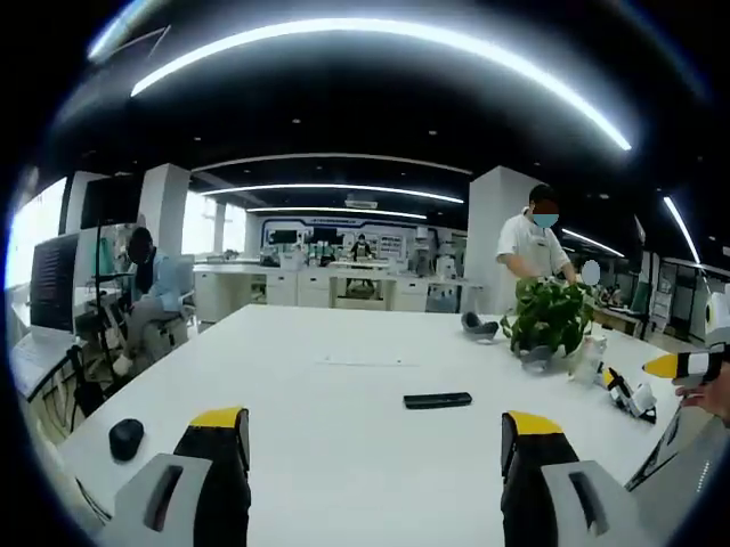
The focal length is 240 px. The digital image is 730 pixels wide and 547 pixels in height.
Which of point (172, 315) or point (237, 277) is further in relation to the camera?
point (237, 277)

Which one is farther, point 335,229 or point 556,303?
point 335,229

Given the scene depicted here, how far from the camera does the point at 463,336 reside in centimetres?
91.0

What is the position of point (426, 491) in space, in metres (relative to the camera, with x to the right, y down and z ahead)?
(0.064, 0.267, 0.238)

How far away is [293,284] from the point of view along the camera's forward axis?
2801 millimetres

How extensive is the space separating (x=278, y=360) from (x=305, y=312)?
0.52m

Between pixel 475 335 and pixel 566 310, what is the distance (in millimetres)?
393

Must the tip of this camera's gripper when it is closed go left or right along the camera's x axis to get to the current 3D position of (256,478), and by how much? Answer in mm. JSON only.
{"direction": "left", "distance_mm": 165}

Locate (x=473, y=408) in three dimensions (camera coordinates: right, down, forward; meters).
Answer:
(0.202, 0.244, 0.440)

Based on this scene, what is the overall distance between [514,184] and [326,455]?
11.360 feet

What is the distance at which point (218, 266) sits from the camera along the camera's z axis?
3385 millimetres

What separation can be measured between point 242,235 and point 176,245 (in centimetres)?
219.9

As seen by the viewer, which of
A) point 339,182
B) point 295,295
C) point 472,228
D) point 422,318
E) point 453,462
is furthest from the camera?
point 339,182

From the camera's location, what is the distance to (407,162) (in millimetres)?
3465

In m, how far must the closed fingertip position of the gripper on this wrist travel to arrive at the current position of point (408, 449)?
0.29

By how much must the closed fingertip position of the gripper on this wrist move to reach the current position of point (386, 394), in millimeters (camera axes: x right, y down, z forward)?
(19, 170, 368)

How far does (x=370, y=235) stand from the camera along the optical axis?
572.4cm

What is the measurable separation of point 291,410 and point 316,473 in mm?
162

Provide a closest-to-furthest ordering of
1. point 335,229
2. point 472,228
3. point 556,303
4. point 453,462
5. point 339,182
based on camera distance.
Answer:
point 453,462 < point 556,303 < point 472,228 < point 339,182 < point 335,229

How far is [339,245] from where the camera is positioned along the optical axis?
561.7 centimetres

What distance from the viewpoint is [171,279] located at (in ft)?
4.80

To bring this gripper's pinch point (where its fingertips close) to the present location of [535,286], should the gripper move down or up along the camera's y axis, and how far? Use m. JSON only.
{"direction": "up", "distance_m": 0.075}

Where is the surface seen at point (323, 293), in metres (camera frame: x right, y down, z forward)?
(-0.663, 0.000, 2.847)

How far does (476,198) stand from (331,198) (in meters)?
3.38

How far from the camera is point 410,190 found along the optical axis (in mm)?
4662

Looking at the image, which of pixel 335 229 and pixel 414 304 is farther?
pixel 335 229

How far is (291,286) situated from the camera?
9.189ft
